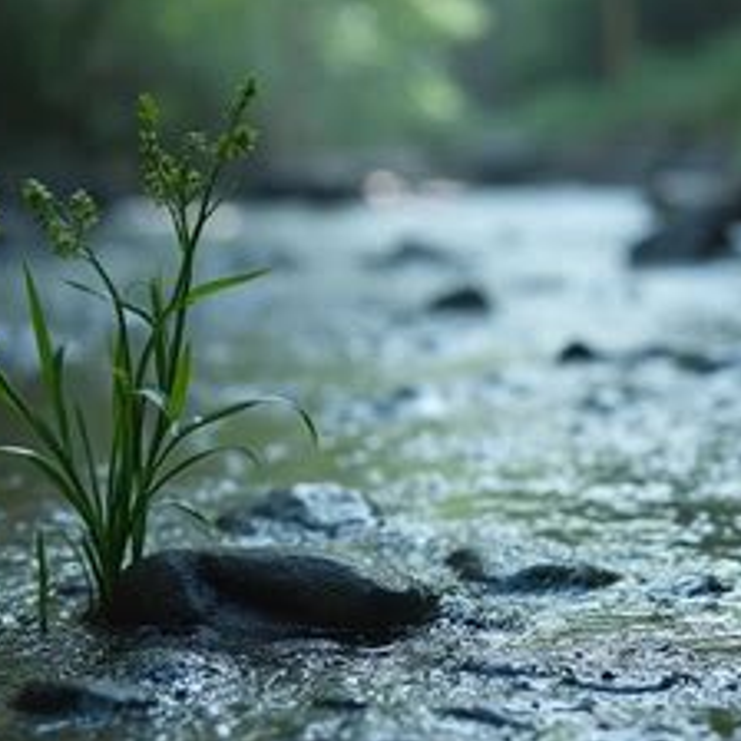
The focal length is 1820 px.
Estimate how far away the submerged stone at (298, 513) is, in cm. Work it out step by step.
Opposite edges: (218, 516), (379, 516)
Actual size: about 31.5 cm
Size in pixels = 379 - 218 = 161 px
Depth = focal length * actual size / size in pixels = 1820 * 31.5 / 161 = 356.1 cm
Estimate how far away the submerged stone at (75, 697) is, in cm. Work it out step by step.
Opposite edges: (11, 701), (157, 701)
Actual size: about 18.6 cm
Size in pixels = 157 - 11 = 146 px
Depth = focal length * actual size / size in pixels = 1820 * 18.6 / 146 = 231.9 cm
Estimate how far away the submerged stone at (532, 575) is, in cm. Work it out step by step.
Opposite edges: (444, 560), (611, 585)
Actual size: about 27.6 cm
Size in pixels = sqrt((611 - 444)^2 + (585 - 560)^2) = 169 px
Depth = focal length * actual size / size in pixels = 1820 * 27.6 / 169 = 297.2 cm
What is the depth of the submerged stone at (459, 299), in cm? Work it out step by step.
Opposite edges: (428, 303), (492, 306)
Actual size: about 27.3 cm
Size in pixels = sqrt((492 - 428)^2 + (306 - 303)^2) = 64 px
Depth = focal length * actual size / size in pixels = 1820 * 27.3 / 64 = 776.3 cm
